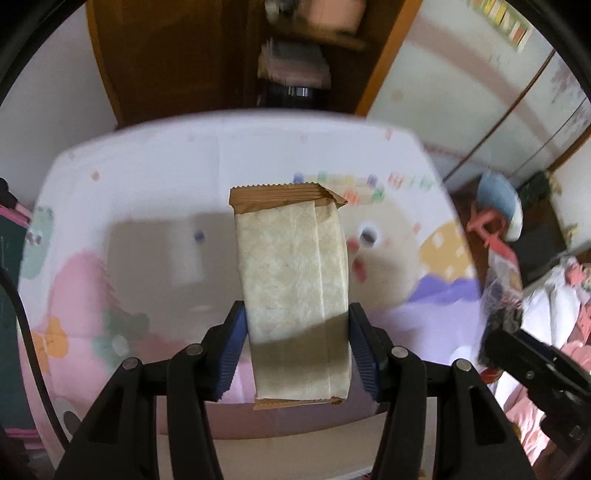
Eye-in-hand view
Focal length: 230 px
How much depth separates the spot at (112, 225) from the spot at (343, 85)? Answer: 48.4 cm
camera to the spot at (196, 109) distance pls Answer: 112.2 cm
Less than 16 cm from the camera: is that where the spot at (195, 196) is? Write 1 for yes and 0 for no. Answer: 0
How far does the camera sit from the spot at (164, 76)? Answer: 82.9 cm
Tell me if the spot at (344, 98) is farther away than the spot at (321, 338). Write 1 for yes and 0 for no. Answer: 1
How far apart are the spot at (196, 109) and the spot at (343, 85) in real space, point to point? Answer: 94.2 cm
